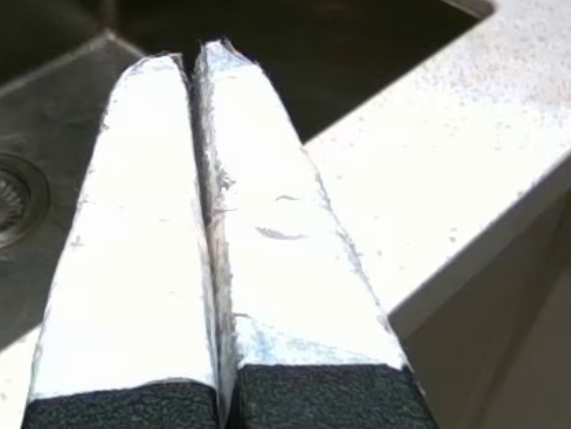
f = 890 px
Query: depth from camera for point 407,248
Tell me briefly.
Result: 449 mm, roughly.
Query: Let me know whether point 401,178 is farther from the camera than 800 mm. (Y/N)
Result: N
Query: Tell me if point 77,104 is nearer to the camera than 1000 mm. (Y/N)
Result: Y
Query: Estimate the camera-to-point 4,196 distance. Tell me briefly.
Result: I'd say 743 mm.
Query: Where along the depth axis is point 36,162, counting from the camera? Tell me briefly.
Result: Roughly 776 mm from the viewpoint.
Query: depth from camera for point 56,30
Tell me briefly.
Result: 849 mm or so.
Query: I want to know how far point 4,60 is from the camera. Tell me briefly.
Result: The camera is 813 mm from point 4,60.
